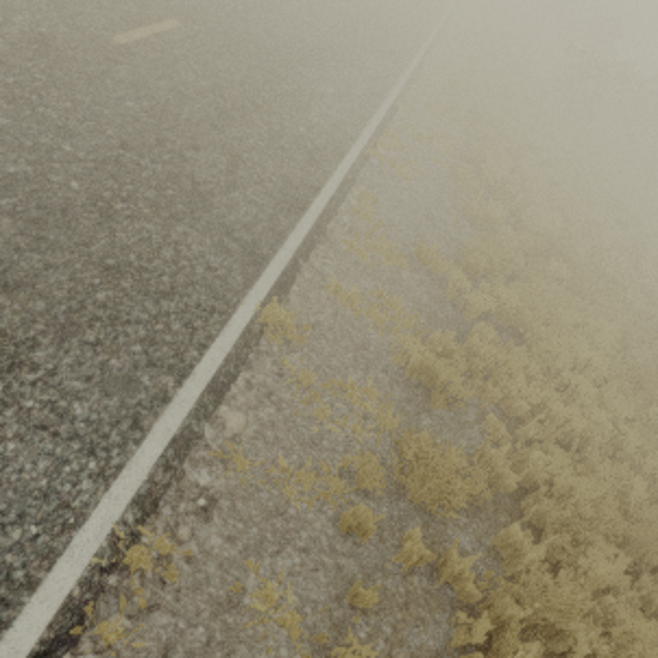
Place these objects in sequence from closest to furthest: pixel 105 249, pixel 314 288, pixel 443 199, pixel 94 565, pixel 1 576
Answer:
pixel 1 576 < pixel 94 565 < pixel 105 249 < pixel 314 288 < pixel 443 199

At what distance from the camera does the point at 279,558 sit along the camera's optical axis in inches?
226

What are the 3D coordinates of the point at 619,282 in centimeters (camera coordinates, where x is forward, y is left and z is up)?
(1548, -682, 110)

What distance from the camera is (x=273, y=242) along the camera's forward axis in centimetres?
911

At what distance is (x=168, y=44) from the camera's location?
11968mm

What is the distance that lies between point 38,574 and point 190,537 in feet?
3.76

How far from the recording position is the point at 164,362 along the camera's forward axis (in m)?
6.61

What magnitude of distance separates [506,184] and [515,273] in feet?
15.8

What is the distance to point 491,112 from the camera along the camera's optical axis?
20585 millimetres

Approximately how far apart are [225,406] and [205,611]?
6.86ft

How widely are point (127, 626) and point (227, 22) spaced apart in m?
12.3

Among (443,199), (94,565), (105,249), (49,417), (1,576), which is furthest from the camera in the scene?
(443,199)

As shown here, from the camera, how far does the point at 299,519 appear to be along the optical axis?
241 inches

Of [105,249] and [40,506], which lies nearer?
[40,506]

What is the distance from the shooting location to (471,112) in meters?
18.6

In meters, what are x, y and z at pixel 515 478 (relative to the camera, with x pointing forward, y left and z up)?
(7.70, -2.16, -1.72)

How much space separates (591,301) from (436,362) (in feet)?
22.2

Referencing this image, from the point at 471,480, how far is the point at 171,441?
2806mm

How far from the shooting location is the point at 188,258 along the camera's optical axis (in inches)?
313

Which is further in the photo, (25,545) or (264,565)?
(264,565)

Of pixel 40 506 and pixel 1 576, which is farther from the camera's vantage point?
pixel 40 506

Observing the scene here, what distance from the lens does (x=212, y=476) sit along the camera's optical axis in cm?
609
